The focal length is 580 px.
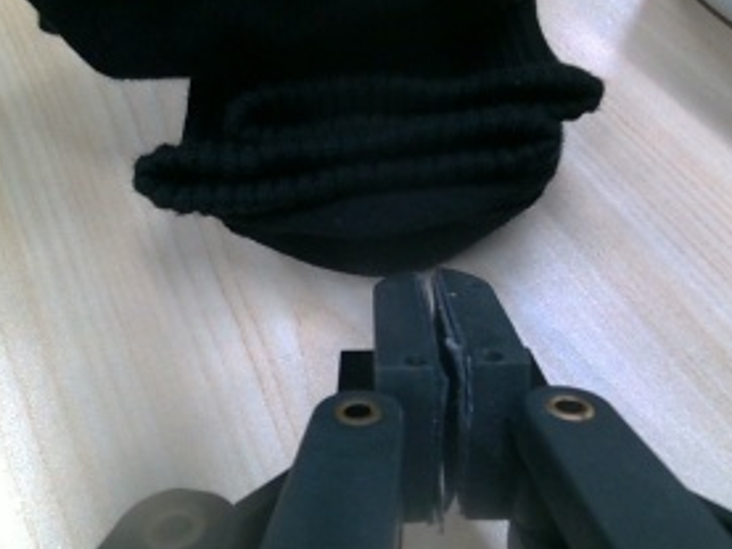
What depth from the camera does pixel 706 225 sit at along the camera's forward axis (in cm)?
12.4

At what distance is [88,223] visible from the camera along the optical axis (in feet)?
0.44

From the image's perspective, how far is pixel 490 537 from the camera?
99 mm

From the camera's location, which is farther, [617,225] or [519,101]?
[617,225]

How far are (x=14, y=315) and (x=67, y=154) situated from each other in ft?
0.14

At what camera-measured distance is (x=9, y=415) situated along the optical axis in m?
0.11

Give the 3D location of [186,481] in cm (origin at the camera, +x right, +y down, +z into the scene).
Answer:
(-3.3, 3.9, 10.7)

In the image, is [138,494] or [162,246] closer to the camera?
[138,494]

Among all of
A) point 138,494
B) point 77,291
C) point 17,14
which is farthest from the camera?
point 17,14

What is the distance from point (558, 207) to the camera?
0.13 meters

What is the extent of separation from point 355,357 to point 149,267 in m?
0.07

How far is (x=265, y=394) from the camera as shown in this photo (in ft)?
0.37

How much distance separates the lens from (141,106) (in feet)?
0.49

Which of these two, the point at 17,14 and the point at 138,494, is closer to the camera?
the point at 138,494

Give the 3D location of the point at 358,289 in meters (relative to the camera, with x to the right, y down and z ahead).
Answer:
(-0.002, 0.003, 0.123)

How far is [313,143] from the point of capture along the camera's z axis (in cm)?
11.2

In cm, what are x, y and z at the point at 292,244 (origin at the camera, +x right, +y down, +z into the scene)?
(-1.4, -0.6, 11.4)

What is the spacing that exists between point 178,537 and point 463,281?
0.05 meters

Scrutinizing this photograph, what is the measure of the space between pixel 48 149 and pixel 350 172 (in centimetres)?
8.6

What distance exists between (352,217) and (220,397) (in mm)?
44

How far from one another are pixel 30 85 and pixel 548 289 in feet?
0.47

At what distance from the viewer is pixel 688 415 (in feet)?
0.35

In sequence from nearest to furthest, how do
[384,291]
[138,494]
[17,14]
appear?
[384,291] < [138,494] < [17,14]
